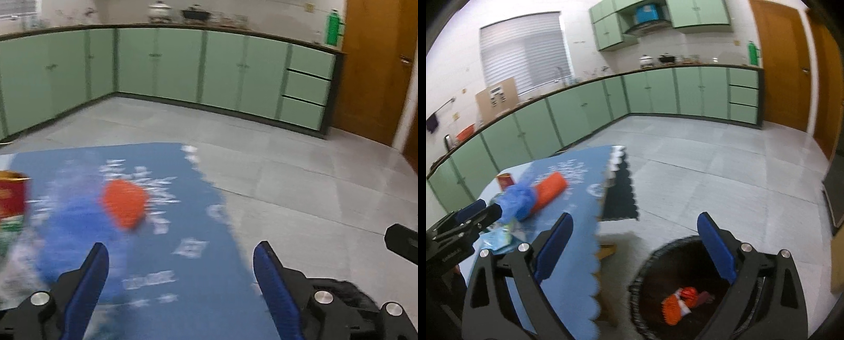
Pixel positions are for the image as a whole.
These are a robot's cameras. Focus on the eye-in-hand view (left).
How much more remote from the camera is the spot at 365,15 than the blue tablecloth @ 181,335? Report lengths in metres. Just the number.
1.73

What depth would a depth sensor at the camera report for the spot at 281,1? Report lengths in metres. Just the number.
2.14

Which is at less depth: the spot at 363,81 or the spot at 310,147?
spot at 310,147

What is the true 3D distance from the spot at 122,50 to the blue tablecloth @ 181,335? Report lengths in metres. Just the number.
2.64

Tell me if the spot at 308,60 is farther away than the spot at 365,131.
No

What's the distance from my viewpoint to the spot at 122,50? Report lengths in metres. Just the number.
2.31

